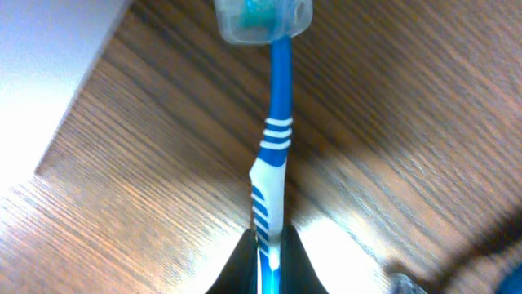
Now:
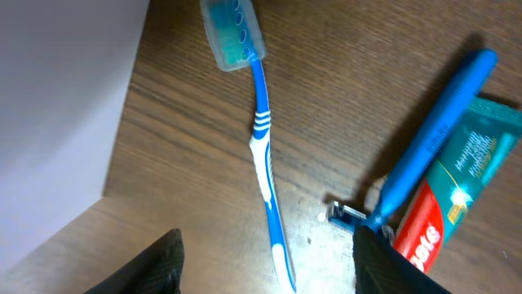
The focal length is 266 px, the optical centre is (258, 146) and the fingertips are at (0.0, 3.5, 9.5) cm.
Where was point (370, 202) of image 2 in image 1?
[459, 292]
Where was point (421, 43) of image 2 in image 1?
out of view
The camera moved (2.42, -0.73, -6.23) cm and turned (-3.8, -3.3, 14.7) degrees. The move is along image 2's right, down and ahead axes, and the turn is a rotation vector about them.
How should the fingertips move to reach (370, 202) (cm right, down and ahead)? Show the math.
Match in image 1: (459, 292)
Lens distortion: small
With the camera's turn undone = (459, 292) rotated by (3.8, 3.3, -14.7) degrees = (508, 219)
Disparity in x = 508 - 370 = 138 px
Pixels from centre = 508 - 258 = 250 px
Depth = (focal length * move right - pixels from centre * move ahead) / disparity = (266 * 2.42 - 250 * (-6.23)) / 138 = (643.72 - (-1557.5)) / 138 = 2201.22 / 138 = 16.0 cm
Right of the camera = (x - centre x) * depth / focal length = (370 - 258) * 16.0 / 266 = 6.7 cm
Down from the camera = (y - centre y) * depth / focal length = (202 - 146) * 16.0 / 266 = 3.4 cm
From the fingertips = (right, down, depth) - fingertips = (6.7, 3.4, 16.0) - (0.0, 3.5, 9.5) = (6.7, -0.1, 6.5) cm
Would the fingertips close on that exact spot? no
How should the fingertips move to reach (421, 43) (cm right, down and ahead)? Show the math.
Match in image 1: out of view, so can't triangulate
Depth: about 13.2 cm
Right of the camera = (x - centre x) * depth / focal length = (421 - 258) * 13.2 / 266 = 8.1 cm
Down from the camera = (y - centre y) * depth / focal length = (43 - 146) * 13.2 / 266 = -5.1 cm
From the fingertips = (right, down, depth) - fingertips = (8.1, -5.1, 13.2) - (0.0, 3.5, 9.5) = (8.1, -8.6, 3.7) cm
Would the fingertips close on that exact spot? no
